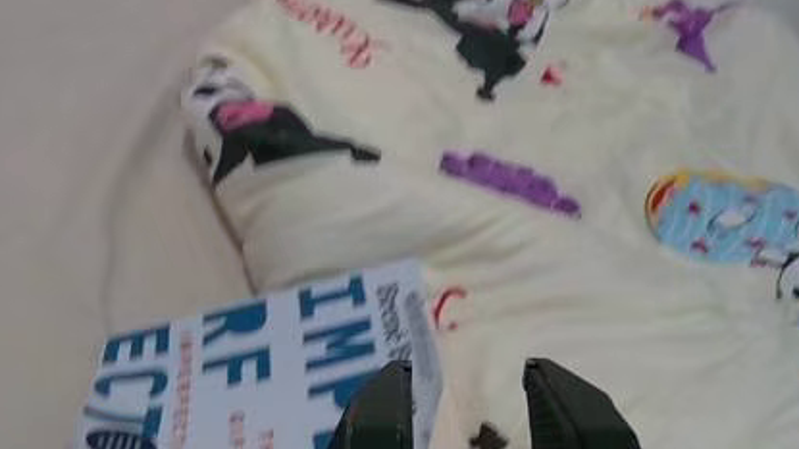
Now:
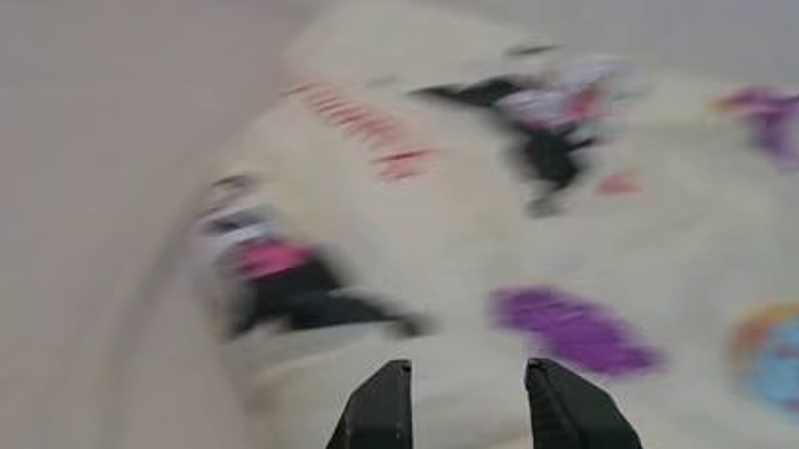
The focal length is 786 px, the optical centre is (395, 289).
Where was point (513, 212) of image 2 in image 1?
[458, 94]
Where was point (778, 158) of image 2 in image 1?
[695, 57]
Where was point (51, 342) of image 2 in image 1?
[57, 193]
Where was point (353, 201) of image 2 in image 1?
[318, 80]
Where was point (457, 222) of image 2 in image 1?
[410, 100]
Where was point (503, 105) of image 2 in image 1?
[454, 10]
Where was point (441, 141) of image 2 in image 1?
[396, 35]
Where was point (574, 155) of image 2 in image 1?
[516, 51]
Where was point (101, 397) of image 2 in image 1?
[104, 235]
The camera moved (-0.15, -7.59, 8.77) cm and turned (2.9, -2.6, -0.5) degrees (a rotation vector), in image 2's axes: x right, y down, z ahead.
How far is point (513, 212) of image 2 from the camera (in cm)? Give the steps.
Match in image 1: (458, 94)
Lens distortion: small
Corrected for the turn = (458, 94) rotated by (-2.9, 2.6, 0.5) degrees = (495, 136)
Shift in y = 136 − 212 = -76 px
Pixels from centre = 136 − 289 = -153 px
Depth = (focal length × move down − pixels from centre × move ahead) / shift = (786 × (-7.59) − (-153) × 8.77) / (-76) = (-5965.74 − (-1341.81)) / (-76) = -4623.93 / (-76) = 60.8 cm
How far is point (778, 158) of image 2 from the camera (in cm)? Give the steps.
Match in image 1: (695, 57)
Lens distortion: small
Corrected for the turn = (695, 57) rotated by (-2.9, 2.6, 0.5) degrees = (734, 99)
Shift in y = 99 − 158 = -59 px
Pixels from centre = 99 − 289 = -190 px
Depth = (focal length × move down − pixels from centre × move ahead) / shift = (786 × (-7.59) − (-190) × 8.77) / (-59) = (-5965.74 − (-1666.3)) / (-59) = -4299.44 / (-59) = 72.9 cm
